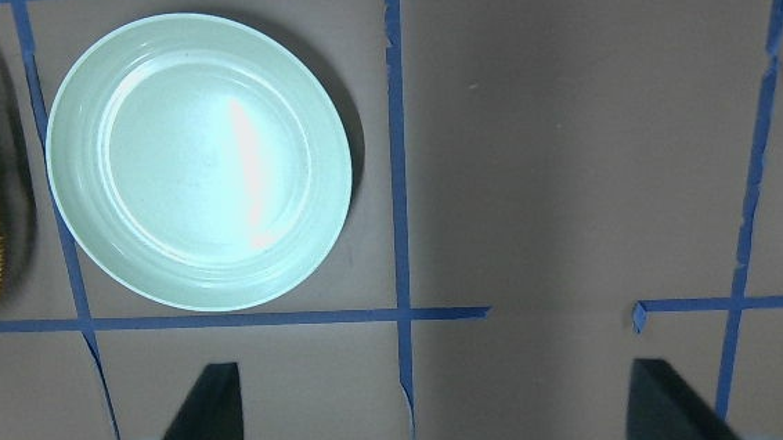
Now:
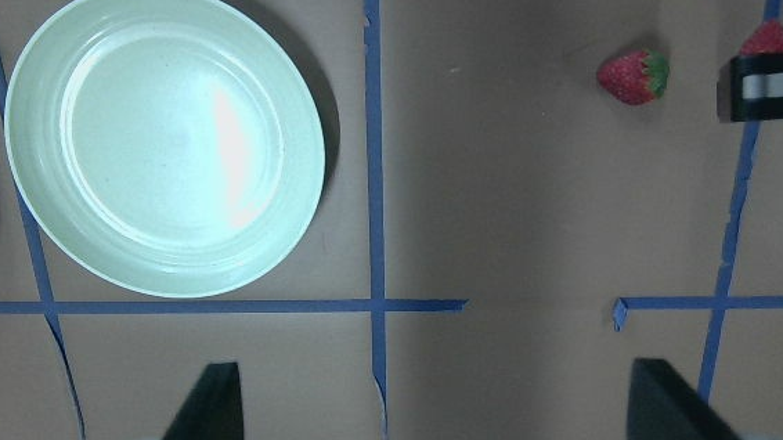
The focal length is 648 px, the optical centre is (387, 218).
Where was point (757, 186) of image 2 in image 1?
[768, 189]
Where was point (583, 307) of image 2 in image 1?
[602, 311]
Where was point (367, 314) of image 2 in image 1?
[393, 324]
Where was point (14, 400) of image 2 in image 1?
[52, 416]
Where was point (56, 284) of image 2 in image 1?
[93, 301]
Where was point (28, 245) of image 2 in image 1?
[66, 264]
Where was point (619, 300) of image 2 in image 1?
[638, 304]
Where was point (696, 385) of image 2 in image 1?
[712, 385]
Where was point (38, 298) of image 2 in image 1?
[75, 315]
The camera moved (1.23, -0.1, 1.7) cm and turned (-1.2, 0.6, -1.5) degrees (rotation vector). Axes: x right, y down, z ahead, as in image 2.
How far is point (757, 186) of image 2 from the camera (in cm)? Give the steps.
Same point in image 1: (768, 189)
Lens distortion: small
With the camera's turn undone = (768, 189) rotated by (1.2, -0.6, 1.5) degrees = (760, 185)
Parallax in x = 760 - 757 = 3 px, too small to triangulate
Depth: about 42.2 cm
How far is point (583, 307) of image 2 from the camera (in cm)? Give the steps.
Same point in image 1: (602, 311)
Lens distortion: small
With the camera's turn undone = (602, 311) rotated by (1.2, -0.6, 1.5) degrees = (592, 302)
Parallax in x = 592 - 583 = 9 px, too small to triangulate
Depth: about 45.8 cm
